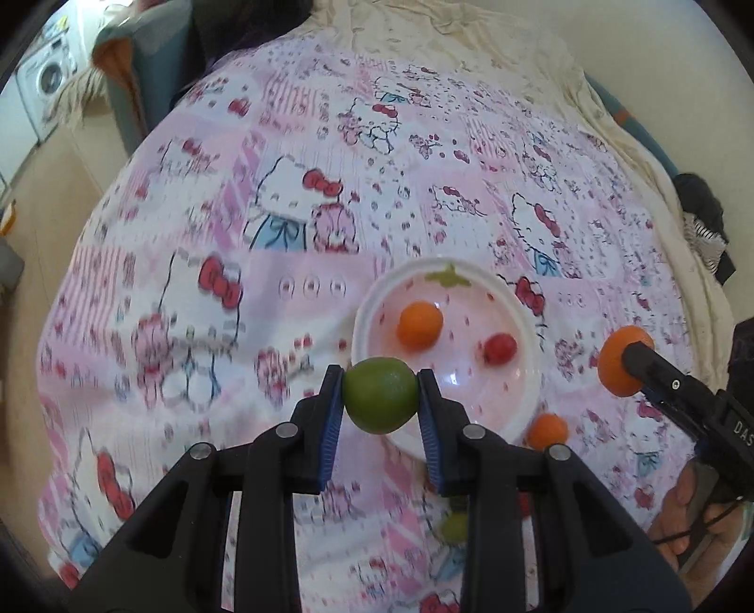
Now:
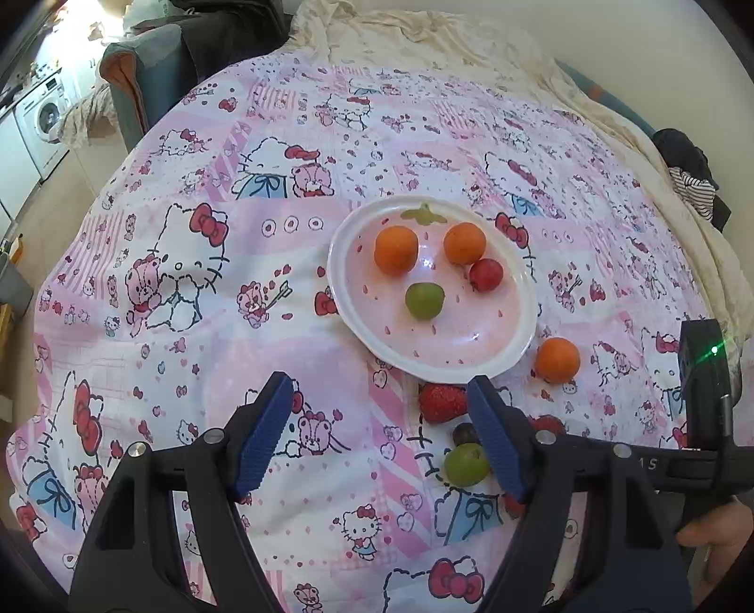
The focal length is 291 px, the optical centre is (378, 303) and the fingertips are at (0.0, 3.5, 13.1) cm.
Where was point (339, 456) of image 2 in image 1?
[356, 521]
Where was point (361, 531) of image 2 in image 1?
[373, 577]
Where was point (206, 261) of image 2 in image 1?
[221, 328]
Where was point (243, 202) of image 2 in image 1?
[257, 254]
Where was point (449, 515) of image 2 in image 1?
[441, 563]
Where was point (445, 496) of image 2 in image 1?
[438, 550]
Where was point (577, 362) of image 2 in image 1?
[565, 435]
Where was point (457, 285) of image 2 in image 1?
[471, 357]
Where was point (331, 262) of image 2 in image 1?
[356, 343]
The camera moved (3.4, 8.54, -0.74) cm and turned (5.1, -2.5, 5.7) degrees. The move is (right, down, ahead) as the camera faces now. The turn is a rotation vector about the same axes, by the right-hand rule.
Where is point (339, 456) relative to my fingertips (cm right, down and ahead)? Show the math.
In image 1: (356, 521)
Lens distortion: too large to triangulate
Depth by eye ~ 17.3 cm
Right of the camera ~ -2.6 cm
Down from the camera ~ 10.2 cm
Offset = (right, down, depth) - fingertips = (-2.6, 10.2, 17.3) - (0.0, 3.5, 13.1) = (-2.6, 6.7, 4.2) cm
Would closing now pinch that exact spot? no
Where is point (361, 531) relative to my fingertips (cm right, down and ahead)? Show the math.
In image 1: (373, 577)
Lens distortion: too large to triangulate
Depth by eye ~ 13.5 cm
Right of the camera ~ -1.1 cm
Down from the camera ~ 13.7 cm
Offset = (right, down, depth) - fingertips = (-1.1, 13.7, 13.5) - (0.0, 3.5, 13.1) = (-1.1, 10.2, 0.4) cm
Would closing now pinch that exact spot? no
